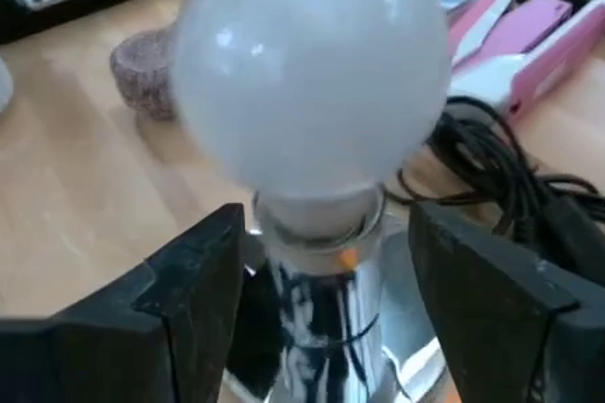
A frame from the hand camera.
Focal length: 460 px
remaining fingertip advance to the pink stapler at (x=521, y=48)	0.17m
the pink stapler at (x=521, y=48) lateral offset from jaws	right: 0.12m
gripper translation to the frosted lightbulb at (x=310, y=55)	left: 0.01m, up: 0.04m and back: 0.02m
